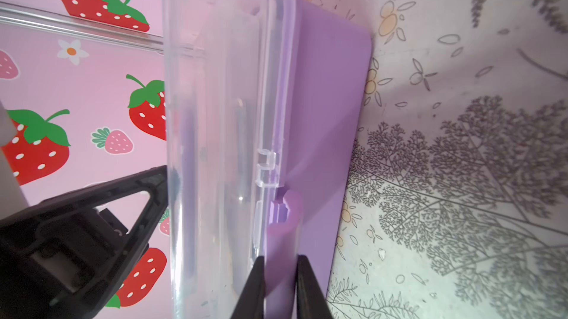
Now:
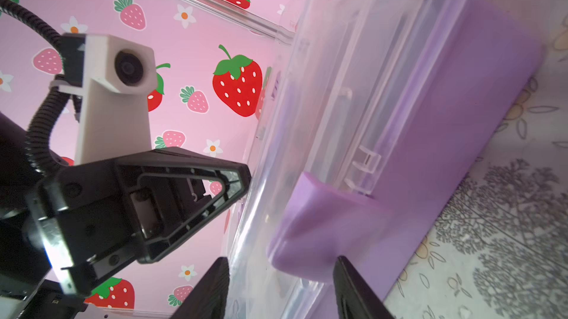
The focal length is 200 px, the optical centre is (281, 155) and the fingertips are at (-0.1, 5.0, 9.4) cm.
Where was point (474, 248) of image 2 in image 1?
[375, 200]
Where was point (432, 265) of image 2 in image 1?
[355, 225]
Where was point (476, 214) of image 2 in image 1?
[369, 173]
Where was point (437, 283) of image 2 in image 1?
[361, 237]
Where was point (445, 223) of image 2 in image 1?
[354, 188]
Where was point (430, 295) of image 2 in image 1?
[360, 249]
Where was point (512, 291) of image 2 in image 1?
[401, 223]
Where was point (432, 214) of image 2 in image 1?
[340, 185]
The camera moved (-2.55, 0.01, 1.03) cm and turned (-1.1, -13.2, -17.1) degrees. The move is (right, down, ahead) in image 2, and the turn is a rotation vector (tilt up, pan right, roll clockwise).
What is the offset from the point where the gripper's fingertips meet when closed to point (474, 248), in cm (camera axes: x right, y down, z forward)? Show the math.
Match in image 1: (375, 200)
Lens distortion: small
Without the rotation = (375, 200) rotated by (1.1, 13.2, 17.1) degrees = (417, 239)
Parallax in x = 417 - 474 = -57 px
Pixels from centre = 417 - 281 = 136 px
Depth = (focal length * move right - pixels from centre * move ahead) / parallax = (200 * (-2.55) - 136 * 1.03) / (-57) = (-510 - 140.08) / (-57) = -650.08 / (-57) = 11.4 cm
Right of the camera ~ 11.1 cm
Down from the camera ~ 5.0 cm
Offset = (right, down, depth) - fingertips = (11.1, 5.0, 11.4) - (-0.1, 5.0, 9.4) = (11.2, 0.0, 2.0) cm
Between the fingers? no
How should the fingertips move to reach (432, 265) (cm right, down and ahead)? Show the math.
Match in image 1: (355, 225)
Lens distortion: small
Without the rotation = (355, 225) rotated by (1.1, 13.2, 17.1) degrees = (384, 256)
Parallax in x = 384 - 432 = -48 px
Pixels from centre = 384 - 281 = 103 px
Depth = (focal length * move right - pixels from centre * move ahead) / parallax = (200 * (-2.55) - 103 * 1.03) / (-48) = (-510 - 106.09) / (-48) = -616.09 / (-48) = 12.8 cm
Right of the camera ~ 9.8 cm
Down from the camera ~ 6.7 cm
Offset = (right, down, depth) - fingertips = (9.8, 6.7, 12.8) - (-0.1, 5.0, 9.4) = (9.9, 1.7, 3.4) cm
Between the fingers? no
